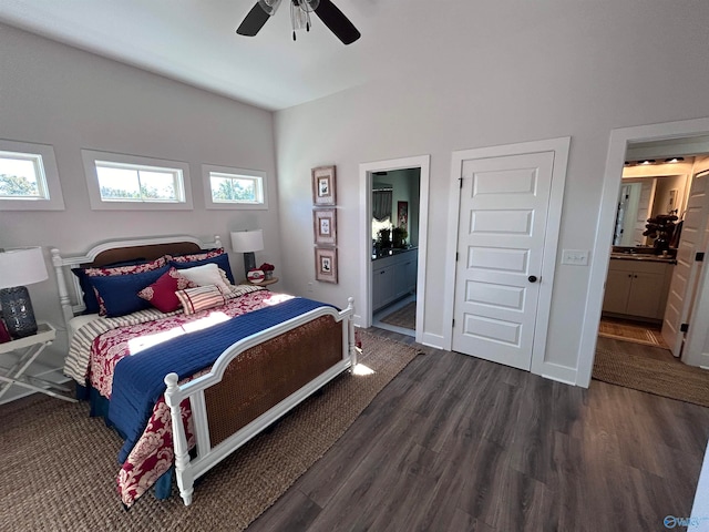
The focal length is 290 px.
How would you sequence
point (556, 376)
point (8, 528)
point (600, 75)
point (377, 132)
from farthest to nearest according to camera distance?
point (377, 132)
point (556, 376)
point (600, 75)
point (8, 528)

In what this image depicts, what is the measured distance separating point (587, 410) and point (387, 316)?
7.99 feet

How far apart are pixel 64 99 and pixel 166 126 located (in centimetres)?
79

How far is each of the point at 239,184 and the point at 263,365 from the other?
2.96 m

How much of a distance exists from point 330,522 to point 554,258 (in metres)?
2.53

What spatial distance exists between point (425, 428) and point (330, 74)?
342cm

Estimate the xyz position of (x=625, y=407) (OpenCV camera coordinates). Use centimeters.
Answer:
(215, 112, 226)

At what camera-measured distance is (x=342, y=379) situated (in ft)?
8.73

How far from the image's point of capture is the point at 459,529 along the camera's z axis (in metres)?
1.42

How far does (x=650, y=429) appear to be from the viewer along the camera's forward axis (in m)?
2.03

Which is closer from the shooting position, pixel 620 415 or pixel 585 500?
pixel 585 500

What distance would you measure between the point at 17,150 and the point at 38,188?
1.04 ft

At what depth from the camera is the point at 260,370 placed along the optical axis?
6.10 ft

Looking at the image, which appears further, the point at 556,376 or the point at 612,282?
the point at 612,282

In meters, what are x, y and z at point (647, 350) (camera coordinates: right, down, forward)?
(3.17, 0.92, 3.09)

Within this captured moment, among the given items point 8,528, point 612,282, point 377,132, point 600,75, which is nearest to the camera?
point 8,528

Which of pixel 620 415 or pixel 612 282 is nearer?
pixel 620 415

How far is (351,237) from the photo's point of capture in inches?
145

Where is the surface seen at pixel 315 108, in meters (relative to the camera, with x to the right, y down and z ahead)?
(-0.51, -2.04, 3.68)

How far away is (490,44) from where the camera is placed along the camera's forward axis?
2453 mm

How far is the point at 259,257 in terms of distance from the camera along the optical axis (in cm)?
423

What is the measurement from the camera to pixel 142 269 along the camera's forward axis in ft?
9.05

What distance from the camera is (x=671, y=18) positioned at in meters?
1.89
